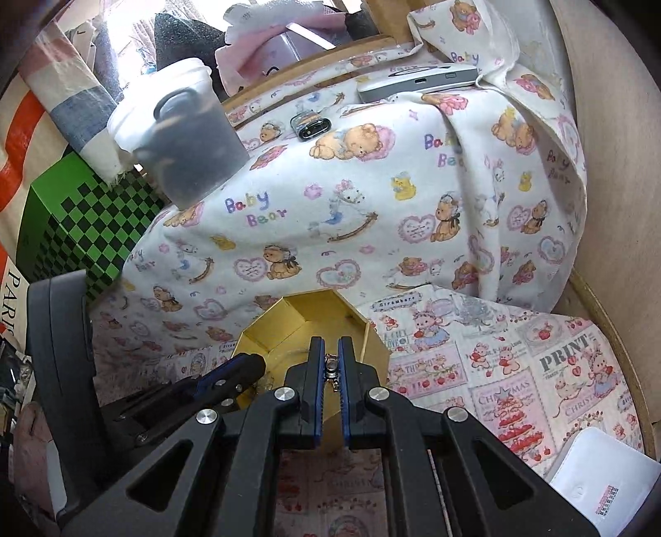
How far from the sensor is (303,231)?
170 millimetres

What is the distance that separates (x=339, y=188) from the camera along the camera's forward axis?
0.145 meters

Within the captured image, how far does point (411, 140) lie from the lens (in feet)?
0.421

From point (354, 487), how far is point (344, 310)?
13.9 centimetres

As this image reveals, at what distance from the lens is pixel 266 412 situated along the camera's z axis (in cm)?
7.0

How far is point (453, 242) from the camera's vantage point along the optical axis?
0.603ft

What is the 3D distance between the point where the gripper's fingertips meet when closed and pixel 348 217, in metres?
0.083

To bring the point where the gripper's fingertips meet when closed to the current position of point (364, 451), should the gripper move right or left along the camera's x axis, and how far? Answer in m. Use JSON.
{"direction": "right", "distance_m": 0.021}

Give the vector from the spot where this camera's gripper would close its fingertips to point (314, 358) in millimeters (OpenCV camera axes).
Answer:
(-8, -3, -27)

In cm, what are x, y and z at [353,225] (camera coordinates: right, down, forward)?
(1.5, -3.5, 16.7)

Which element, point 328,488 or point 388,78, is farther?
point 388,78

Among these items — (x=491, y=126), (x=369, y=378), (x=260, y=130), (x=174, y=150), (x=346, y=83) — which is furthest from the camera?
(x=260, y=130)

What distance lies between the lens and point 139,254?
178 mm

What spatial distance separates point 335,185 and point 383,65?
15.9cm

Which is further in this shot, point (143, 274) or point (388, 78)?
point (143, 274)

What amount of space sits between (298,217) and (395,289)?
112mm

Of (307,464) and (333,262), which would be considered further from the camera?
(333,262)

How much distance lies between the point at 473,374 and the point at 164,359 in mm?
370

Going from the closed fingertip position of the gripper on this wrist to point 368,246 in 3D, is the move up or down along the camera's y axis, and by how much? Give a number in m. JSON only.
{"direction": "up", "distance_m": 0.060}

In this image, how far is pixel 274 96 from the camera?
19.3 cm

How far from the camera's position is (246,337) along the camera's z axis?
211 mm

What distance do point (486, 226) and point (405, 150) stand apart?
0.076 metres

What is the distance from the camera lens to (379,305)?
22.1cm

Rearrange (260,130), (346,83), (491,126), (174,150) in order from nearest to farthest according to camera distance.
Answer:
(491,126) < (174,150) < (346,83) < (260,130)

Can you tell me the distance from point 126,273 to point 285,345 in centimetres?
17.5

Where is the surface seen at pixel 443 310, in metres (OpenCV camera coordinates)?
(0.092, 0.026, 0.192)

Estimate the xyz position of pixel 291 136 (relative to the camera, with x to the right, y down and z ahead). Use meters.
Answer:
(-0.031, -0.113, 0.178)
